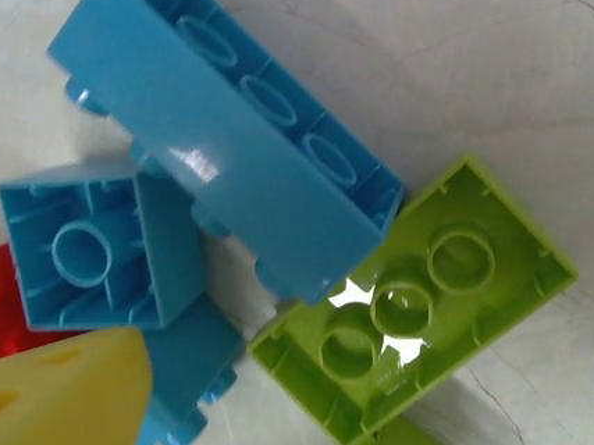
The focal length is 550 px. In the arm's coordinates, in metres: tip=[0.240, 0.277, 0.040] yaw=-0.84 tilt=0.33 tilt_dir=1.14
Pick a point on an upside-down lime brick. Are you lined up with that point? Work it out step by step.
Upside-down lime brick: pixel (413, 306)
Where the gripper would land: (393, 300)
Error right in the image ≈ 0.004 m
Error up in the image ≈ -0.003 m
Image right, in the arm's axes = (cos(yaw), sin(yaw)) = (cos(-0.84), sin(-0.84)) = (0.667, -0.745)
Image up, in the arm's axes = (-sin(yaw), cos(yaw)) = (0.745, 0.667)
Move = error right × image right + error up × image up = 0.004 × (0.667, -0.745) + (-0.003) × (0.745, 0.667) = (0.000, -0.005) m
New position = tip + move = (0.240, 0.277) + (0.000, -0.005) = (0.240, 0.272) m
Length of the move = √(0.000² + (-0.005)²) = 0.005 m
Lined up (within 0.02 m)? 0.005 < 0.02, so yes
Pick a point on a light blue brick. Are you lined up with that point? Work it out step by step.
Light blue brick: pixel (226, 132)
Where the gripper would land: (393, 300)
Error right in the image ≈ -0.024 m
Error up in the image ≈ 0.038 m
Image right, in the arm's axes = (cos(yaw), sin(yaw)) = (cos(-0.84), sin(-0.84)) = (0.667, -0.745)
Image up, in the arm's axes = (-sin(yaw), cos(yaw)) = (0.745, 0.667)
Move = error right × image right + error up × image up = -0.024 × (0.667, -0.745) + 0.038 × (0.745, 0.667) = (0.012, 0.043) m
New position = tip + move = (0.240, 0.277) + (0.012, 0.043) = (0.252, 0.320) m
Length of the move = √(0.012² + 0.043²) = 0.045 m
Lined up (within 0.02 m)? 0.045 ≥ 0.02, so no
